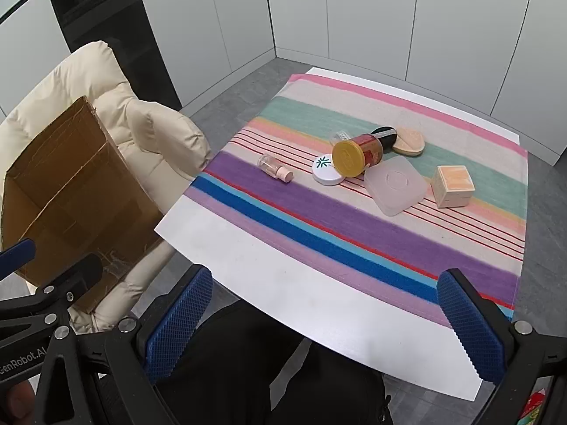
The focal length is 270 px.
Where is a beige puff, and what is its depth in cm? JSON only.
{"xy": [409, 140], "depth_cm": 45.7}
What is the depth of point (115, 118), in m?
0.542
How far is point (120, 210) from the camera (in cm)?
33.2
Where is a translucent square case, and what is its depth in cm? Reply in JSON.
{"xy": [393, 185], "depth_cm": 39.6}
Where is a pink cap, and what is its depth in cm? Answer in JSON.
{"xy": [286, 175], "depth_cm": 41.9}
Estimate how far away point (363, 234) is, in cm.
37.6
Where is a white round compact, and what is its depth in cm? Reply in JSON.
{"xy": [327, 171], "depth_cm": 42.5}
